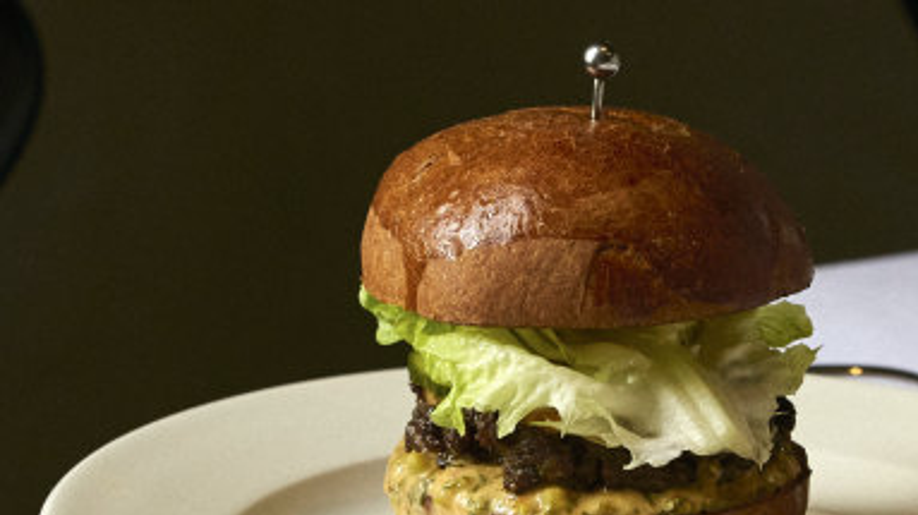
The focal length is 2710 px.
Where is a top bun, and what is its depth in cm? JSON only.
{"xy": [576, 223], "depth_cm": 60.5}
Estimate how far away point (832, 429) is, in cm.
75.5
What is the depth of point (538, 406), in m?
0.62
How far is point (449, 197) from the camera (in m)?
0.62
